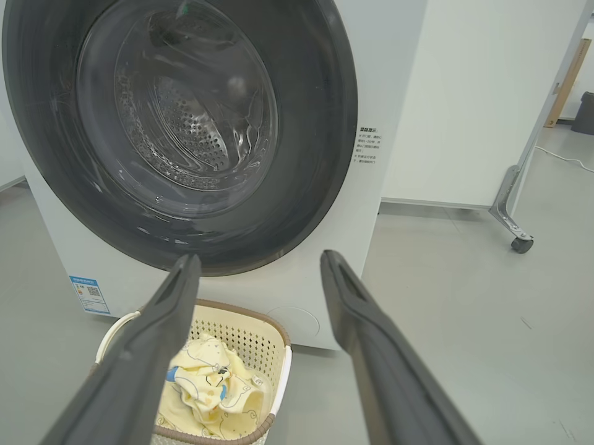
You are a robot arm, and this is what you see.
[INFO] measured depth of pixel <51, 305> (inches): 27.0
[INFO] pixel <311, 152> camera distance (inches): 15.2
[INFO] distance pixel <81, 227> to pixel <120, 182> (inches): 5.2
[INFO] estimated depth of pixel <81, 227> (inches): 20.3
